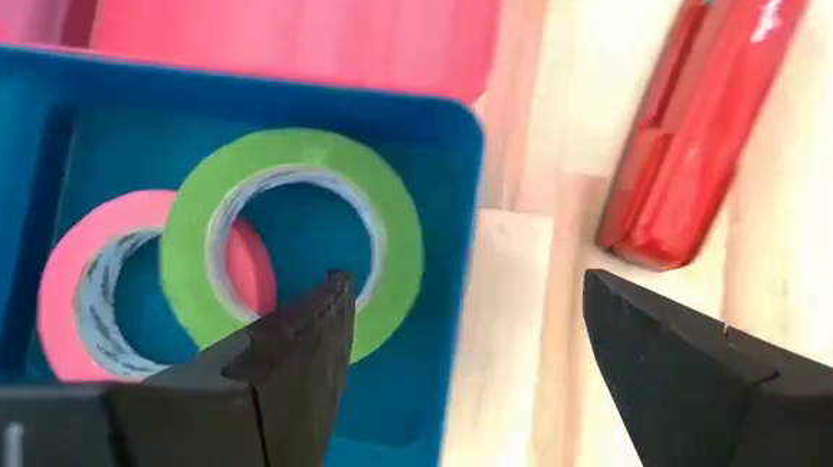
1. If the photo were rotated 90 degrees counterclockwise, would the pink tape roll at pixel (105, 295) appear below or above the green tape roll at pixel (297, 237)?
Below.
2. Of the green tape roll at pixel (297, 237) and the pink tape roll at pixel (105, 295), how many sit further left in the photo than the pink tape roll at pixel (105, 295): none or one?
None.
